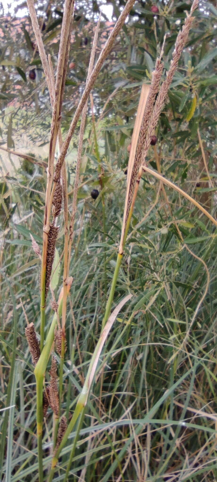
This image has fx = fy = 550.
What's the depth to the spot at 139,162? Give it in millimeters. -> 367
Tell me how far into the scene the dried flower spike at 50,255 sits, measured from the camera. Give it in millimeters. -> 375
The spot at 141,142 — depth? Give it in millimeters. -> 360
